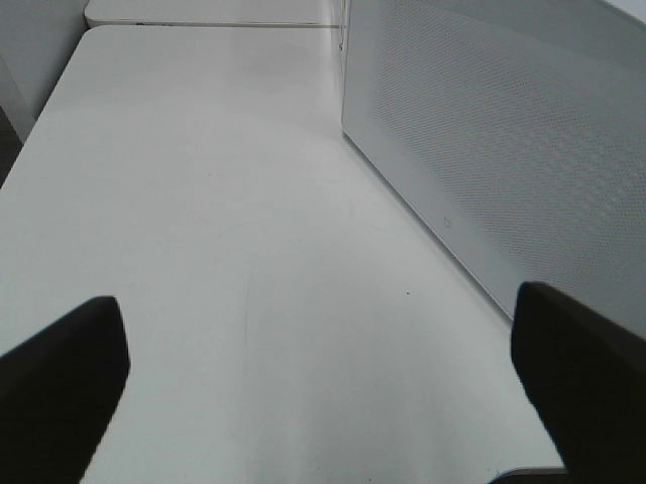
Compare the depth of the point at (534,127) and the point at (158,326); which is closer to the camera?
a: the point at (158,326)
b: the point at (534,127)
b
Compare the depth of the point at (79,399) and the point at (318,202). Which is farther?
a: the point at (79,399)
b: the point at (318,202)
b
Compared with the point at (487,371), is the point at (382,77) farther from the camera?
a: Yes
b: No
a
